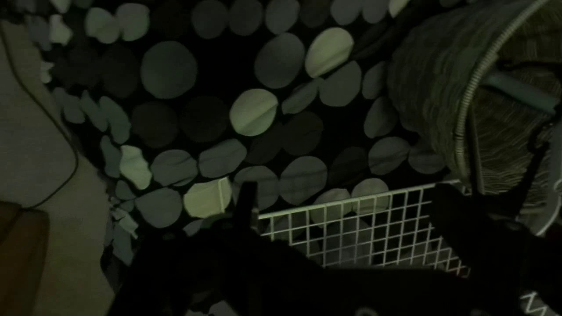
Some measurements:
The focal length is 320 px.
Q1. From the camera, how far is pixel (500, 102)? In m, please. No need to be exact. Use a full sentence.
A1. From where the picture was taken, pixel (500, 102) is about 0.57 m away.

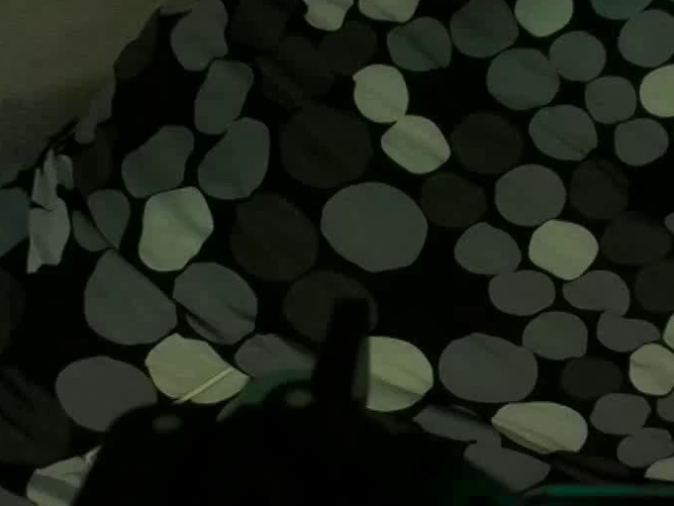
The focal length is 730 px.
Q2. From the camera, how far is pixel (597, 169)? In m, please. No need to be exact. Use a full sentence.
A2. From where the picture was taken, pixel (597, 169) is about 0.55 m away.

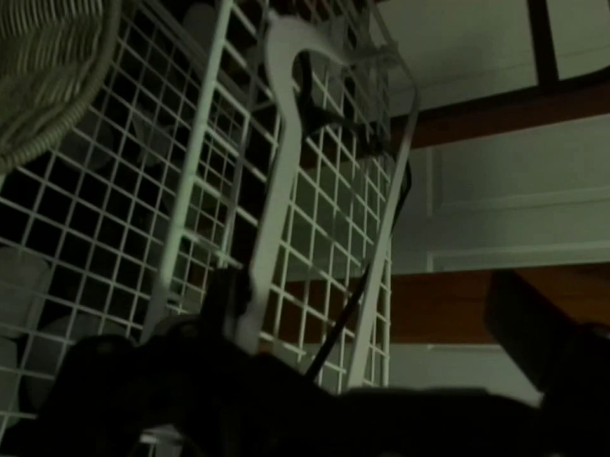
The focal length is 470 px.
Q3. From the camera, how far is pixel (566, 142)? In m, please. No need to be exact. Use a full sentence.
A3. From where the picture was taken, pixel (566, 142) is about 1.41 m away.

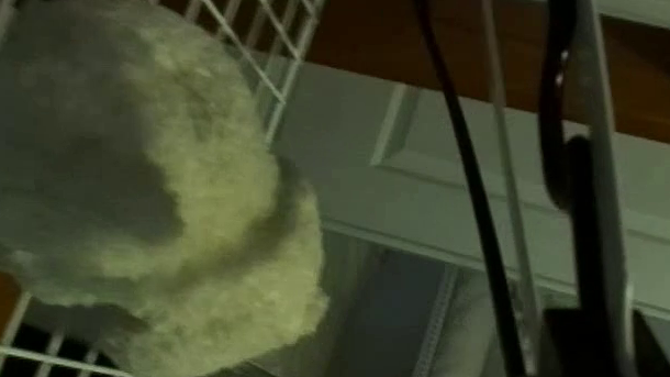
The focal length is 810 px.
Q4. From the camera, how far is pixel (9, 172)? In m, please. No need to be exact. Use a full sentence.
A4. From where the picture was taken, pixel (9, 172) is about 0.26 m away.

